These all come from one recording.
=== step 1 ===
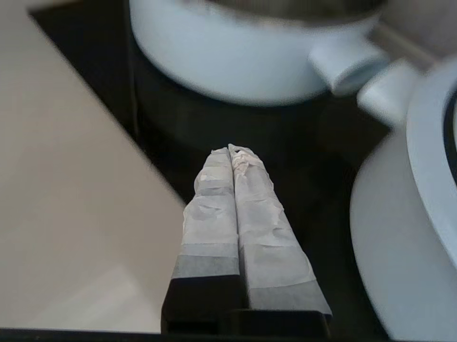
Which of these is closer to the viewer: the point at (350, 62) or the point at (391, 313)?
The point at (391, 313)

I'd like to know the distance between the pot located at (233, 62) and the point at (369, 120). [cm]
18.1 cm

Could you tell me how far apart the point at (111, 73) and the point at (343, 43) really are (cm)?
26.1 cm

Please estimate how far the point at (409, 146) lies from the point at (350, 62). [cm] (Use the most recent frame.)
10.7 cm

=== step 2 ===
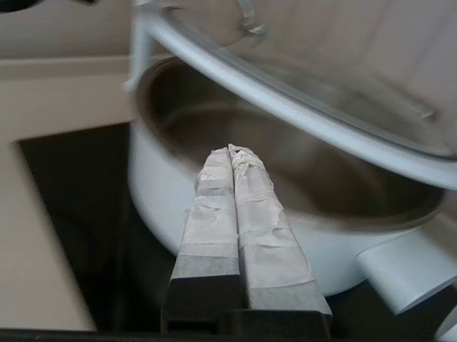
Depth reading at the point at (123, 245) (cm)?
27.9 cm

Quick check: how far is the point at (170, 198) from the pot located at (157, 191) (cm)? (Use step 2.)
1.8 cm

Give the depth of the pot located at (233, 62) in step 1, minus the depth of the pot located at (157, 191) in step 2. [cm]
4.7 cm

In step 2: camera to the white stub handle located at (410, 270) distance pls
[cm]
21.4 cm

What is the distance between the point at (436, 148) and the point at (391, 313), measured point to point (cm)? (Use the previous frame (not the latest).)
12.4 cm

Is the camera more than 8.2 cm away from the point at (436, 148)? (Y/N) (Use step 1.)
Y

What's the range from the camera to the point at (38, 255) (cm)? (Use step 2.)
25.1 cm

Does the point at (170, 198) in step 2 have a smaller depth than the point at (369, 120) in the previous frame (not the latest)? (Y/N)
Y

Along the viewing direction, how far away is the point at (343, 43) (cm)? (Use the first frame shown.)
30.7 cm

